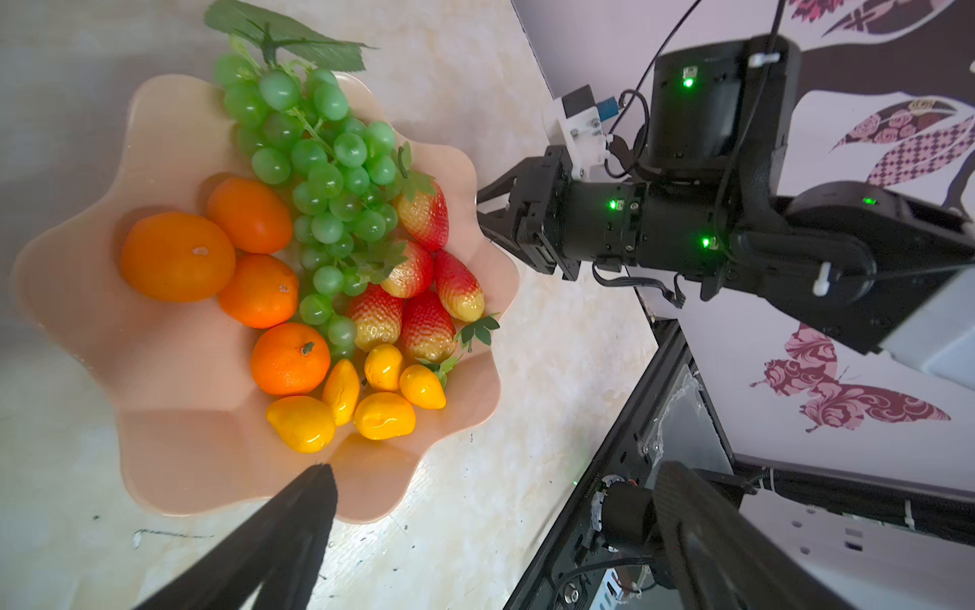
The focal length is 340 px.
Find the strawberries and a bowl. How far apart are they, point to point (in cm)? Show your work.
Strawberries: at (422, 322), depth ≈ 25.3 cm
Bowl: at (158, 370), depth ≈ 17.8 cm
Gap across the image ≈ 12.4 cm
Depth gap = 25.3 - 17.8 = 7.5 cm
Distance = √(gap across the image² + depth gap²) = √(12.4² + 7.5²) = 14.5 cm
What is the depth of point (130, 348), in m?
0.17
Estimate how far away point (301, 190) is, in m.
0.20
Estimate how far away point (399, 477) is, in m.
0.20
